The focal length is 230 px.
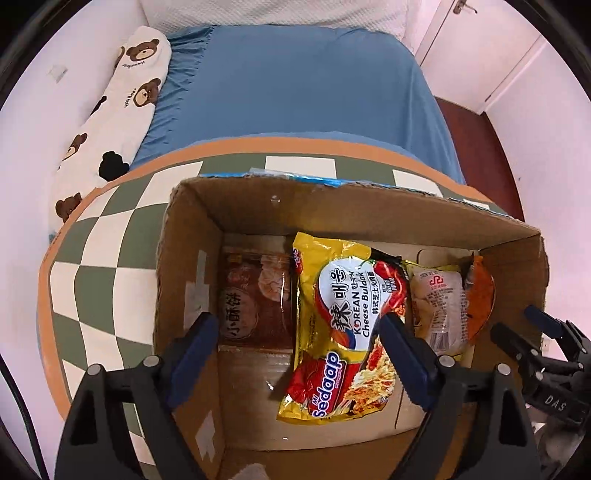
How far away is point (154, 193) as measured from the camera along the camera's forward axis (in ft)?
0.691

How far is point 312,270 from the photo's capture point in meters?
0.176

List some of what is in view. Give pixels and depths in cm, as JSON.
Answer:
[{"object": "brown biscuit packet", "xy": [255, 299], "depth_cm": 17.7}, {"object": "checkered table", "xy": [111, 236], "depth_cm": 19.0}, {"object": "yellow noodle packet", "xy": [344, 325], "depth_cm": 15.9}, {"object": "cardboard box", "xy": [192, 236], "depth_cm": 12.6}]

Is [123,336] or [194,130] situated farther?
[194,130]

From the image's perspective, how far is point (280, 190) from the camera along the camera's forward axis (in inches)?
4.36

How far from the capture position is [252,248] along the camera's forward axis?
0.191m

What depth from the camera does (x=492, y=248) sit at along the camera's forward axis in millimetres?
209

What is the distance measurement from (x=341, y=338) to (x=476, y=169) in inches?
67.18

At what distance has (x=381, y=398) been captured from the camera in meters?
0.163

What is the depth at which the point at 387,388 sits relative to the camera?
0.165 metres

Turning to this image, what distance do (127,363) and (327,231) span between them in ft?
0.804

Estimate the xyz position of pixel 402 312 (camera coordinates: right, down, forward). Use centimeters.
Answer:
(9.0, 5.5, 17.9)

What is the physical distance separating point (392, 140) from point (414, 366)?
2.357 feet

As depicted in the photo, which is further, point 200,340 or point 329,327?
point 329,327

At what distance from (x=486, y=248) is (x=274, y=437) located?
0.327 meters

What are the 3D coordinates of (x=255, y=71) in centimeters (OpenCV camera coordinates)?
(-16.8, -69.5, 67.0)

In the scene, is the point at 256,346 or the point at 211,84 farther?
the point at 211,84

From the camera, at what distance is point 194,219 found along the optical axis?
0.125m
